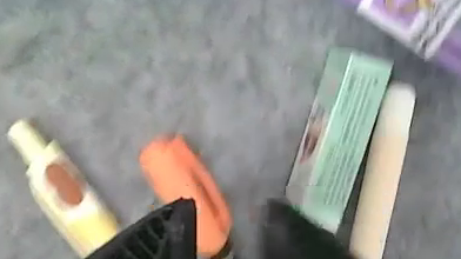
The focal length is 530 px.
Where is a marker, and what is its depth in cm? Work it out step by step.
Position in the image: (385, 164)
Endpoints: (363, 174), (399, 182)
Size in the image = √((399 − 363)² + (182 − 174)²) = 37 px
True size ≈ 1.3 cm
Depth = focal length × true size / size in the image = 530 × 1.3 / 37 = 18.6 cm
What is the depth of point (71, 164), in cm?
16.4
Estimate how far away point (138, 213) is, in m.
0.175
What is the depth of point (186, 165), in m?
0.169
